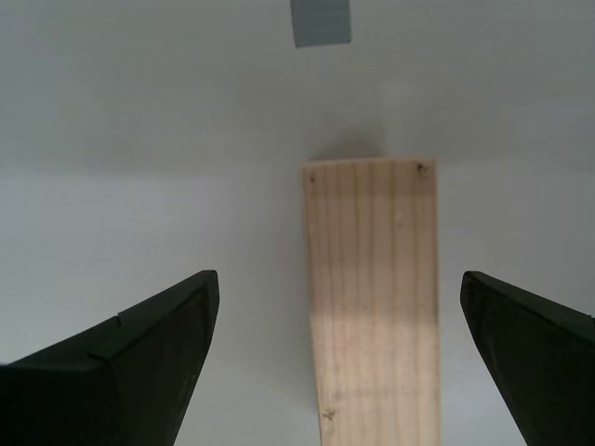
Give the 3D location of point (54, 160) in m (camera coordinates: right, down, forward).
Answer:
(-0.104, -0.027, 0.152)

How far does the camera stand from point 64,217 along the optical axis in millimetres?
155

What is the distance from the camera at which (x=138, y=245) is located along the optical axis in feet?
0.509

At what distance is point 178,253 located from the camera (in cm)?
15.5

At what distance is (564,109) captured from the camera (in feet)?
0.465

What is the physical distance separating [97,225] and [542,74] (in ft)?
0.623

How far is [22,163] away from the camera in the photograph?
15.2cm

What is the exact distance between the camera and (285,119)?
145 millimetres

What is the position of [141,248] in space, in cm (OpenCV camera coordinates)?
(-6.9, 1.0, 15.5)

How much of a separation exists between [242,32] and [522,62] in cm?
10.9

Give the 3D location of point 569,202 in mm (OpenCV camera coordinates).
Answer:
(107, -10, 147)

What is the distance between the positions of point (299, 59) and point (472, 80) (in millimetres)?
67

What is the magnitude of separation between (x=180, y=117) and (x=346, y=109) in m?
0.066

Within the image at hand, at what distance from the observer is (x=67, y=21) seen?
0.467 feet

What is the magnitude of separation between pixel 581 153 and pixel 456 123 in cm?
5.2

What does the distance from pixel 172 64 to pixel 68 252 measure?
0.299 feet

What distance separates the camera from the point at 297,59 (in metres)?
0.141

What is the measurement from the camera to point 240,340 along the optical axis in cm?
15.8
